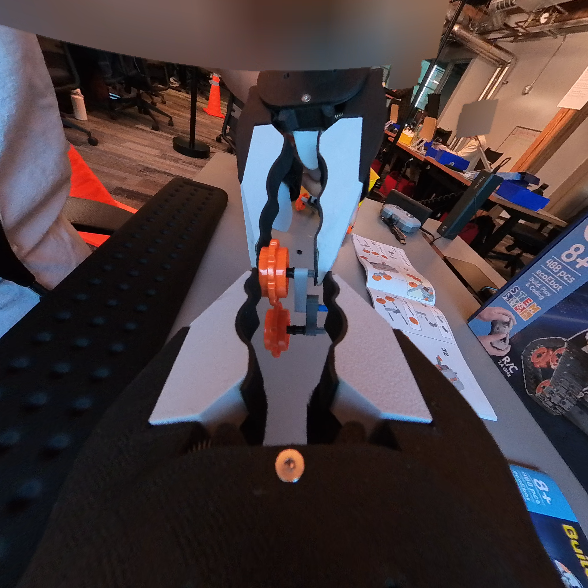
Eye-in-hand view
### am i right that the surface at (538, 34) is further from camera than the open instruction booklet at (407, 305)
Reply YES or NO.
YES.

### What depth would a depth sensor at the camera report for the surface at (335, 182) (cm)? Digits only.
14.5

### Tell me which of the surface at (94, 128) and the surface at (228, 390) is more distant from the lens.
surface at (94, 128)

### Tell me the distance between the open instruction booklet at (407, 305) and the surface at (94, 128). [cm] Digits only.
322.4

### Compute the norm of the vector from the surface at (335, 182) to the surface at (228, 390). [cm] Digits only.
12.8

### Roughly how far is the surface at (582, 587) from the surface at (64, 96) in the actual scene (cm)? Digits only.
374.4

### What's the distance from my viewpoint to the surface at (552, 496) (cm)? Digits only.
21.9

